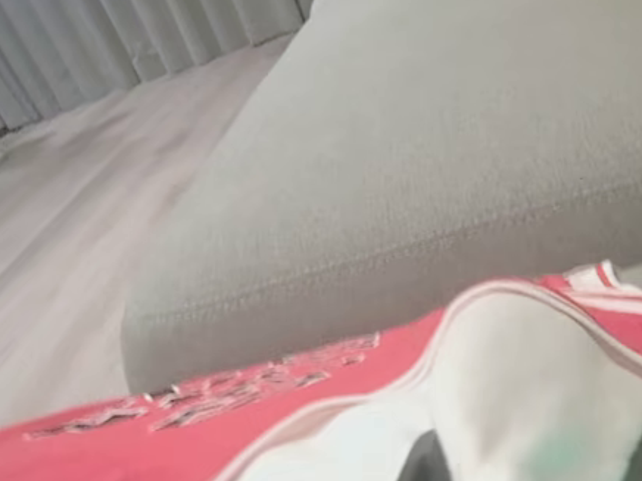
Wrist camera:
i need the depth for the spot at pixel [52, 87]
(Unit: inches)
Roughly 157.0in
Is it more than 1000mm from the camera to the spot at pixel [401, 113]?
Nope
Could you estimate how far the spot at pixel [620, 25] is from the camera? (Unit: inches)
Roughly 25.9in
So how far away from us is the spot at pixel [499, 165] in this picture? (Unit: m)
Roughly 0.515m
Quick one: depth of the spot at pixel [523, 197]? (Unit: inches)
Roughly 19.2in
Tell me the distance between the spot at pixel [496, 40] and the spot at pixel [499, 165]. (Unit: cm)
Roughly 26.0cm
